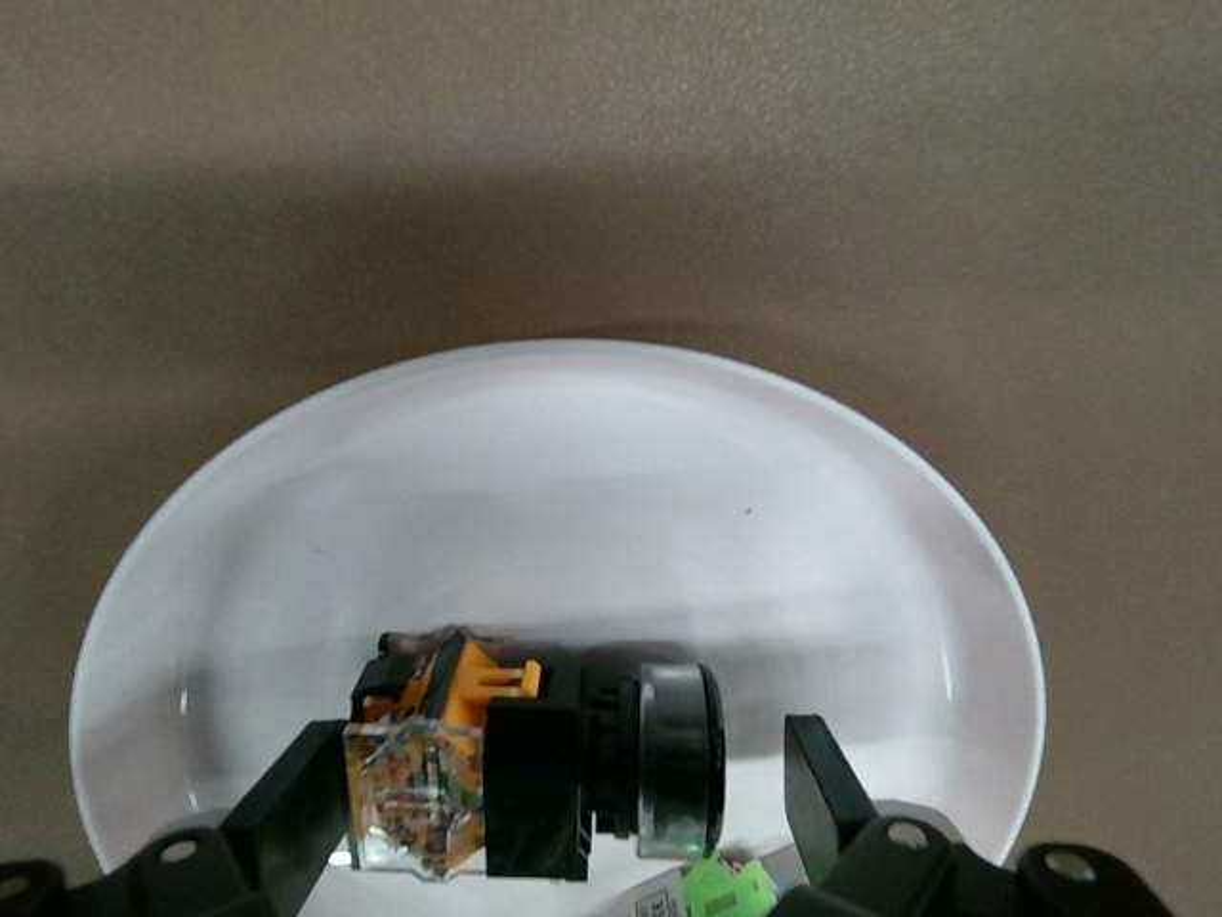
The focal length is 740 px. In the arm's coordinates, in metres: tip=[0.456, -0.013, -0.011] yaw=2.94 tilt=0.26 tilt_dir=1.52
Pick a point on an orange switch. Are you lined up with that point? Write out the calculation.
Orange switch: pixel (526, 761)
Spot straight below the gripper: (566, 730)
Offset right in the image ≈ -0.006 m
Offset up in the image ≈ 0.021 m, after correcting for the viewing angle (in raw pixels, the point is below the landing spot)
Image right, in the arm's axes = (cos(yaw), sin(yaw)) = (cos(2.94), sin(2.94)) = (-0.980, 0.200)
Image up, in the arm's axes = (-sin(yaw), cos(yaw)) = (-0.200, -0.980)
Move = offset right * image right + offset up * image up = -0.006 * (-0.980, 0.200) + 0.021 * (-0.200, -0.980) = (0.002, -0.022) m
Target = tip + move = (0.456, -0.013) + (0.002, -0.022) = (0.458, -0.035) m
Length of the move = sqrt(0.002^2 + (-0.022)^2) = 0.022 m
Lined up (within 0.02 m)? 0.022 >= 0.02, so no
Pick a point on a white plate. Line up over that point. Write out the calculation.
White plate: pixel (573, 478)
Spot straight below the gripper: (566, 730)
Offset right in the image ≈ 0.003 m
Offset up in the image ≈ 0.063 m
Image right, in the arm's axes = (cos(yaw), sin(yaw)) = (cos(2.94), sin(2.94)) = (-0.980, 0.200)
Image up, in the arm's axes = (-sin(yaw), cos(yaw)) = (-0.200, -0.980)
Move = offset right * image right + offset up * image up = 0.003 * (-0.980, 0.200) + 0.063 * (-0.200, -0.980) = (-0.016, -0.061) m
Target = tip + move = (0.456, -0.013) + (-0.016, -0.061) = (0.440, -0.074) m
Length of the move = sqrt((-0.016)^2 + (-0.061)^2) = 0.063 m
Already lined up (within 0.02 m)? 0.063 >= 0.02, so no
